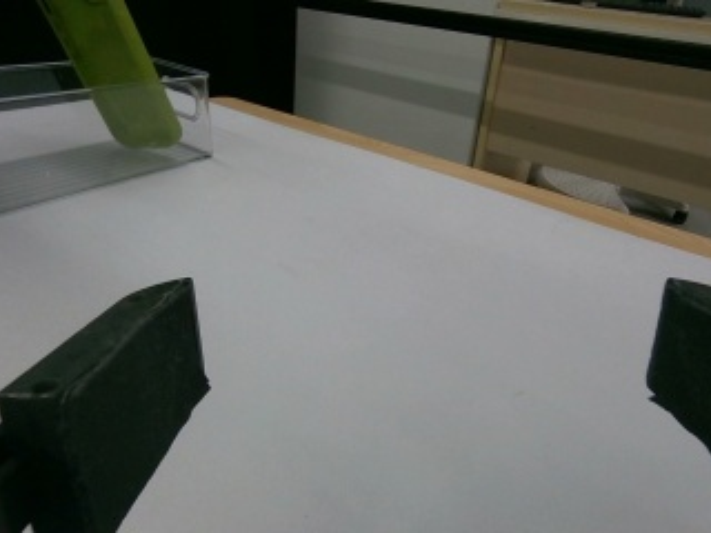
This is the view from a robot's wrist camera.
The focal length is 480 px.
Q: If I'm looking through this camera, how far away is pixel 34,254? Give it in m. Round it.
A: About 0.30 m
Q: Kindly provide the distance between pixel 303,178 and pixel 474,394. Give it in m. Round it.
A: About 0.26 m
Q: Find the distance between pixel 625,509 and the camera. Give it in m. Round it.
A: About 0.17 m
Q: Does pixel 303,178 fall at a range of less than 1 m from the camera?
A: Yes
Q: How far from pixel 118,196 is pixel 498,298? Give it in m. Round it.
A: About 0.29 m
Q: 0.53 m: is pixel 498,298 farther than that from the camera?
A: No
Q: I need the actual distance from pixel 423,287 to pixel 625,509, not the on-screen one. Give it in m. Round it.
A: About 0.15 m
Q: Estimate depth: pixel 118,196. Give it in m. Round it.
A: About 0.37 m
